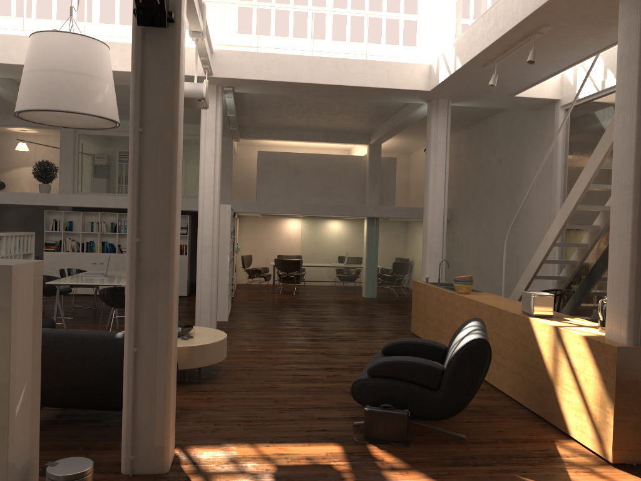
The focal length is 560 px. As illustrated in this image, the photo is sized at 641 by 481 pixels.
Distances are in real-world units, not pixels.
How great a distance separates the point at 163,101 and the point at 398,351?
4236mm

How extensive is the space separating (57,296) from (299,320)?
17.5ft

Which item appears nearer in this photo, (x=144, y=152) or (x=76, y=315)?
(x=144, y=152)

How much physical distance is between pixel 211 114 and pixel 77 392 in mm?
6803

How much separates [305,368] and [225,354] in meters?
1.36

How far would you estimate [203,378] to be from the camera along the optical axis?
26.3ft

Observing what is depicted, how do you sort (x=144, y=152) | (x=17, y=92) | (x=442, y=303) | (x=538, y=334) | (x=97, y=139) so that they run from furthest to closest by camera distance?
(x=97, y=139) > (x=17, y=92) > (x=442, y=303) > (x=538, y=334) > (x=144, y=152)

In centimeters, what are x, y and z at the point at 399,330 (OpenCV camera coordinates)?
(177, 201, 1243)

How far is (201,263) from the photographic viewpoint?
11142 millimetres

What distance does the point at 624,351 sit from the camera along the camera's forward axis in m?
5.37

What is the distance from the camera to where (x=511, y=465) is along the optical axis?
532cm

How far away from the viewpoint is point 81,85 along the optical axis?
24.4 ft

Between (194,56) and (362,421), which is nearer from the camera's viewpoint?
(362,421)

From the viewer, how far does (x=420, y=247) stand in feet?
58.2

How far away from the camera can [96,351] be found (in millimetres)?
5367

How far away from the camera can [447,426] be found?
20.8 feet

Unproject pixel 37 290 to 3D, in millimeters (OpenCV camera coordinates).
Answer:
(-2048, 360, 4013)

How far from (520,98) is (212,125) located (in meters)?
6.26

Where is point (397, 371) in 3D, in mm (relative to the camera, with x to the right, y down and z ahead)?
(840, 1426, 6035)

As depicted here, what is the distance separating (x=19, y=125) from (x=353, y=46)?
1093 cm

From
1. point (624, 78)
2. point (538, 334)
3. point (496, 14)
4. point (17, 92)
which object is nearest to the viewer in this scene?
point (624, 78)

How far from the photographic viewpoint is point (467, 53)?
8.99 metres

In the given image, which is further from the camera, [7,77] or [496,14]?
[7,77]
